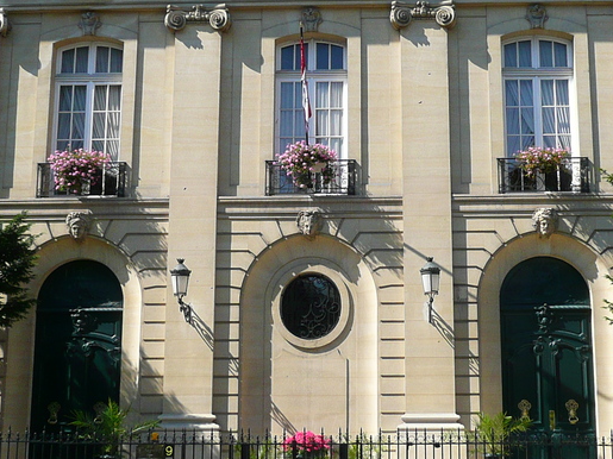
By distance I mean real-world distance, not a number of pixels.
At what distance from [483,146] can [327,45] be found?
4.17m

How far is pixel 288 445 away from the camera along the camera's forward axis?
746 inches

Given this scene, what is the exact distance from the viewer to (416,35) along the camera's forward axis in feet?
70.8

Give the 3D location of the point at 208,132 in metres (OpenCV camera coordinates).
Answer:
(-2.07, -2.07, 21.44)

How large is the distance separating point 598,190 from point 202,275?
8.43 m

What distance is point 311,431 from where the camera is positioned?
2042 cm

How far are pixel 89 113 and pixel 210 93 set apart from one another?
9.12ft

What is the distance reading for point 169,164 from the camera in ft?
70.3

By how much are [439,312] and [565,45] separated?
21.7 ft

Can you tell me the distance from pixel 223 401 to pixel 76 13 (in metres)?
9.16

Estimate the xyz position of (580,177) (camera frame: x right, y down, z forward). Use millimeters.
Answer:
(5748, -1085, 20797)

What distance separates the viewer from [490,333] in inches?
808

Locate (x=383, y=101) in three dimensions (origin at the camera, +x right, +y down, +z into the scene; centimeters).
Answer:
(167, -276, 2149)

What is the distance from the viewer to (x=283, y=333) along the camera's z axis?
2095 centimetres

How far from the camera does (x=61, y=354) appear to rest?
21.3m

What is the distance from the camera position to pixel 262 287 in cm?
2112

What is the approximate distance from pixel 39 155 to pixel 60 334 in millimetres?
3890

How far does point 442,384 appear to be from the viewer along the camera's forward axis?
1998 centimetres
